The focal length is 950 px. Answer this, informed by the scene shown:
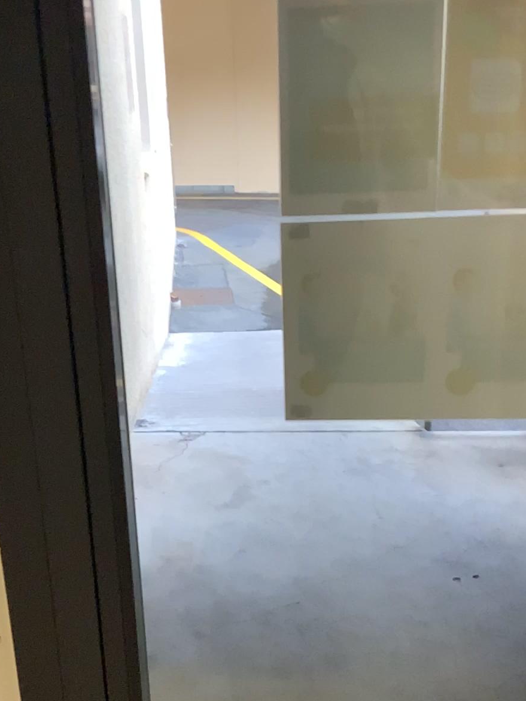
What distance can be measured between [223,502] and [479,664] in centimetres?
118

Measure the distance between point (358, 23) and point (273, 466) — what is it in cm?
253

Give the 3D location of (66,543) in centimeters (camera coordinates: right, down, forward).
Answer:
(-30, 30, 144)

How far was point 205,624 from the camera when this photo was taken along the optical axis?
8.77 ft

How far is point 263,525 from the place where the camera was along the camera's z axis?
321 centimetres

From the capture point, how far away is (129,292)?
350 centimetres

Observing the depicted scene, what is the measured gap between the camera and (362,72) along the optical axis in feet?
4.21

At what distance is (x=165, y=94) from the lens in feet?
11.8

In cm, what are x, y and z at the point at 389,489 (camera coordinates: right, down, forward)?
(46, 50, 342)

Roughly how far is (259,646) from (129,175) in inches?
75.3

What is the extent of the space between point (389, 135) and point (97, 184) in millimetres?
399

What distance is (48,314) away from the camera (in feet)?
4.38

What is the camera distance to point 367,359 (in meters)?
1.40

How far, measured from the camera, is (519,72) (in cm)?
127

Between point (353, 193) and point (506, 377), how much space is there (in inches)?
13.7

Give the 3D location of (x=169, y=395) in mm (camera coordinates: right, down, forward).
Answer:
(-379, 182, 3850)

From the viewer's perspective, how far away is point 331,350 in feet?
4.59
